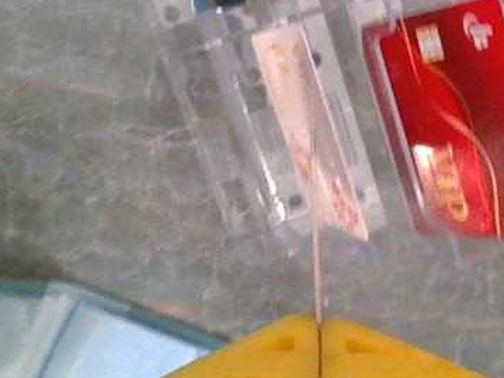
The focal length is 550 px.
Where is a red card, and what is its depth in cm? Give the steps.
Location: (444, 70)
Endpoints: (430, 12), (480, 235)
Size in pixels = sqrt((480 - 430)^2 + (235 - 12)^2) = 229 px
Actual size ≈ 8.3 cm
Depth = focal length * actual size / size in pixels = 550 * 8.3 / 229 = 19.9 cm
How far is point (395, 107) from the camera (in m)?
0.21
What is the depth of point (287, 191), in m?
0.28
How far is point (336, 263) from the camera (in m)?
0.29
